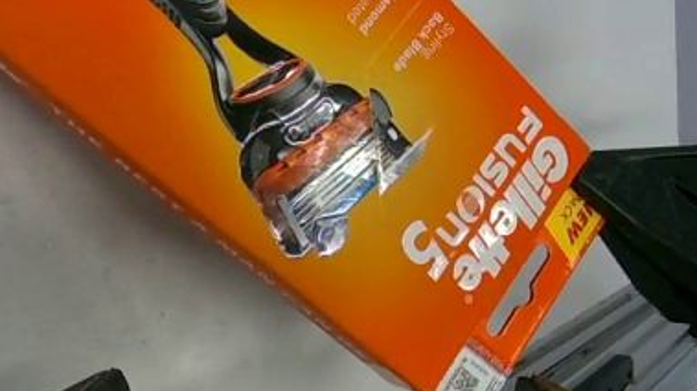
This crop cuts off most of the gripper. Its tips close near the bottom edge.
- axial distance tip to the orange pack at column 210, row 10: 3.8 inches
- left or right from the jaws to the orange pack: left
